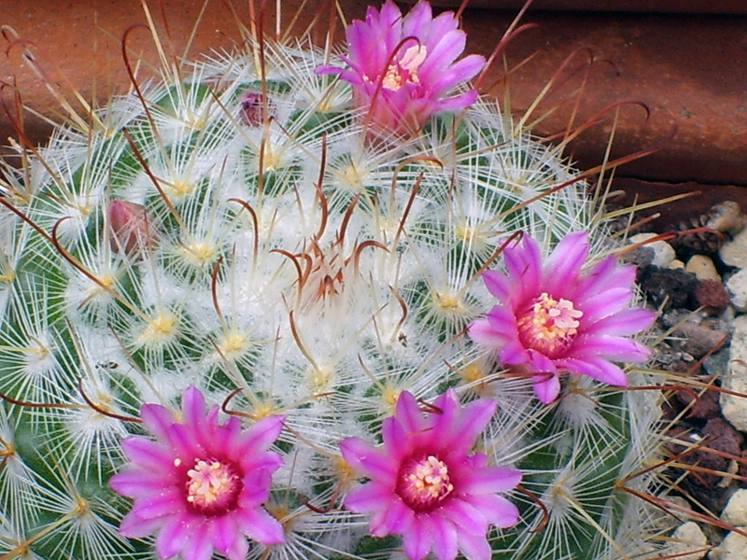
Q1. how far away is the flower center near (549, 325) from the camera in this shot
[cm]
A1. roughly 14.1 cm

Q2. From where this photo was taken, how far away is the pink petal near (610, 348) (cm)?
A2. roughly 14.0 cm

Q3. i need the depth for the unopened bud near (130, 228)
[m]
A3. roughly 0.149 m

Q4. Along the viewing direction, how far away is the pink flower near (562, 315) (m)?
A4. roughly 0.141 m

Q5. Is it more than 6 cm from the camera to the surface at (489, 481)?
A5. yes

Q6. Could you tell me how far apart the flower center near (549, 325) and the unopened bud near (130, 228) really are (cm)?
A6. roughly 4.7 cm

